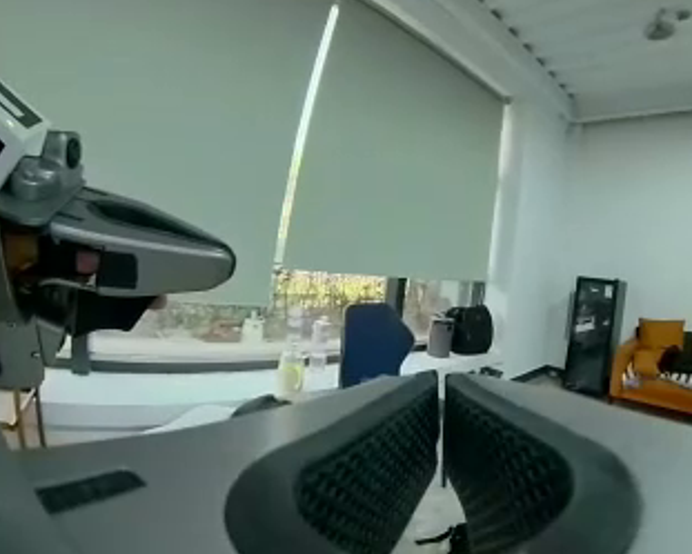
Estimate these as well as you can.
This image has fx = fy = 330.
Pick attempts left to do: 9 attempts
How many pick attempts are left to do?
There are 9 attempts left to do.
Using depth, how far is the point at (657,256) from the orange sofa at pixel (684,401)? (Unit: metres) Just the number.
1.51
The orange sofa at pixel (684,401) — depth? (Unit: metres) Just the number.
1.79
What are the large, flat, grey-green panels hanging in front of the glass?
They are roller blinds pulled partway down over the windows.
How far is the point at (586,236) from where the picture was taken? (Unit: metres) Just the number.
3.13
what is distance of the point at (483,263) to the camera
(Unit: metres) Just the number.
2.93
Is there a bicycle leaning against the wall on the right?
No, there isn't.
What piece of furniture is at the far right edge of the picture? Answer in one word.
Sofa
